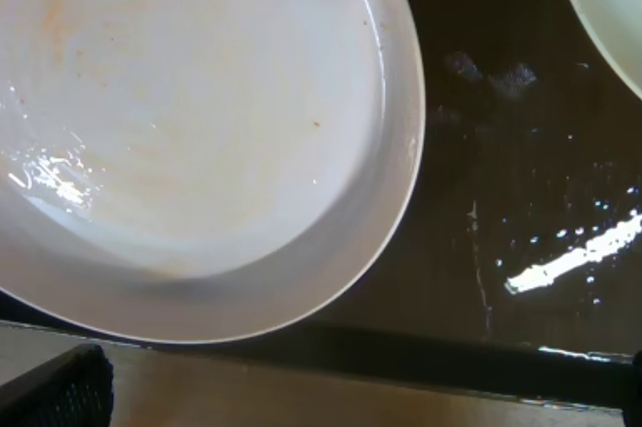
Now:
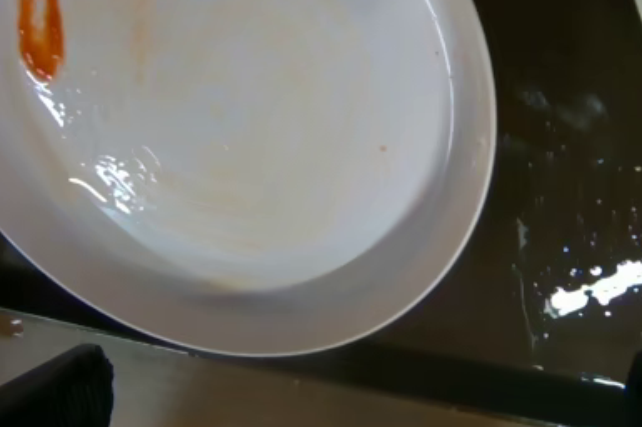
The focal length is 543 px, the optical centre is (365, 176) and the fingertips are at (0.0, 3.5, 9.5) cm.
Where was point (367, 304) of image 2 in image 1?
[308, 284]
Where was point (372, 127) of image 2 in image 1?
[305, 103]
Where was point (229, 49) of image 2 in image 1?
[150, 24]
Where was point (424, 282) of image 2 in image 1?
[363, 259]
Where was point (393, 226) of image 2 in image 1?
[332, 204]
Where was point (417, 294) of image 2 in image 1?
[357, 271]
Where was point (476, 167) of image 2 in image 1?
[408, 139]
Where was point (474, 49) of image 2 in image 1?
[399, 16]
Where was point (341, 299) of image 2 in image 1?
[281, 281]
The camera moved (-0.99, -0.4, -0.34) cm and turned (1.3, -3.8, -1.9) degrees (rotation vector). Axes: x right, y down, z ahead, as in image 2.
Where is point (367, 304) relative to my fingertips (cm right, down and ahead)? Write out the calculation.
Match in image 1: (308, 284)
Lens distortion: small
Without the rotation = (308, 284) rotated by (-1.3, 3.8, 1.9) degrees = (340, 295)
Disparity in x = 340 - 367 = -27 px
Pixels from centre = 340 - 365 = -25 px
Depth = (focal length * move right - pixels from centre * move ahead) / disparity = (543 * (-0.99) - (-25) * (-0.34)) / (-27) = (-537.57 - 8.5) / (-27) = -546.07 / (-27) = 20.2 cm
Right of the camera = (x - centre x) * depth / focal length = (367 - 365) * 20.2 / 543 = 0.1 cm
Down from the camera = (y - centre y) * depth / focal length = (304 - 176) * 20.2 / 543 = 4.8 cm
Offset = (right, down, depth) - fingertips = (0.1, 4.8, 20.2) - (0.0, 3.5, 9.5) = (0.1, 1.3, 10.7) cm
Between the fingers? no
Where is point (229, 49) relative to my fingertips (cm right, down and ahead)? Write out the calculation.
Match in image 1: (150, 24)
Lens distortion: small
Without the rotation = (150, 24) rotated by (-1.3, 3.8, 1.9) degrees = (197, 34)
Disparity in x = 197 - 229 = -32 px
Pixels from centre = 197 - 365 = -168 px
Depth = (focal length * move right - pixels from centre * move ahead) / disparity = (543 * (-0.99) - (-168) * (-0.34)) / (-32) = (-537.57 - 57.12) / (-32) = -594.69 / (-32) = 18.6 cm
Right of the camera = (x - centre x) * depth / focal length = (229 - 365) * 18.6 / 543 = -4.7 cm
Down from the camera = (y - centre y) * depth / focal length = (49 - 176) * 18.6 / 543 = -4.4 cm
Offset = (right, down, depth) - fingertips = (-4.7, -4.4, 18.6) - (0.0, 3.5, 9.5) = (-4.7, -7.9, 9.1) cm
Between the fingers? no
